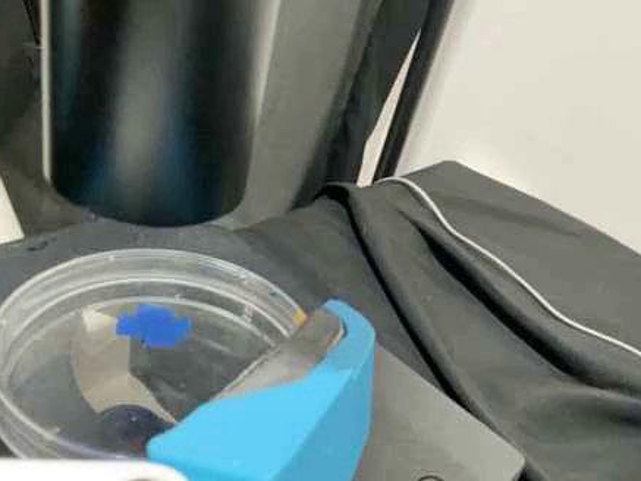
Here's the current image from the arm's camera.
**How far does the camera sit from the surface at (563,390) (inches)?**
It's 20.8 in away.

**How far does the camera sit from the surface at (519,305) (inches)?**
It's 24.5 in away.

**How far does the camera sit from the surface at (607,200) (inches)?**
It's 32.8 in away.

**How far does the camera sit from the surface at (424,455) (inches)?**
It's 8.0 in away.

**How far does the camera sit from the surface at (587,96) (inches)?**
It's 31.8 in away.

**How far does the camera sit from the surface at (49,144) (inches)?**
It's 5.3 in away.

